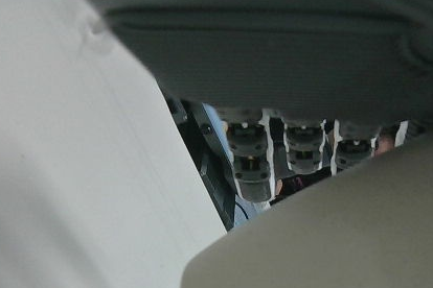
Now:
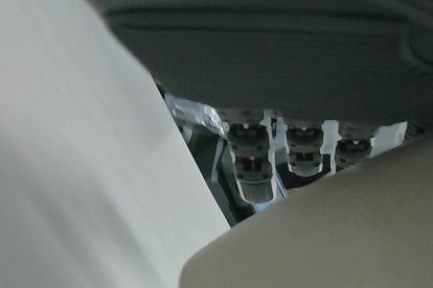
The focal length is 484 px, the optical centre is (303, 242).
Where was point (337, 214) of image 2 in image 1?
moved
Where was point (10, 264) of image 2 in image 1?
out of view
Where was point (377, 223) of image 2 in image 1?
moved
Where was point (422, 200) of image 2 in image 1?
moved
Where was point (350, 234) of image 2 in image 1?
moved
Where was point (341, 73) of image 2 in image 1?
on the gripper
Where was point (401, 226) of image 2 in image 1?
moved
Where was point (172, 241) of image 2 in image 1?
[90, 82]
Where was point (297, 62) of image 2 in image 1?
on the gripper
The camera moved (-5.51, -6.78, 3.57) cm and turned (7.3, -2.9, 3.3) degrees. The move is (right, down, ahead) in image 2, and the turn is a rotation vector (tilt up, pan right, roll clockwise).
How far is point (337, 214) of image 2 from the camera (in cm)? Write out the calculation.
In image 1: it moved, so can't triangulate
Depth ≈ 11.6 cm
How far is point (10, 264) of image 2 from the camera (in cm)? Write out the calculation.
In image 1: out of view, so can't triangulate
Depth ≈ 20.7 cm
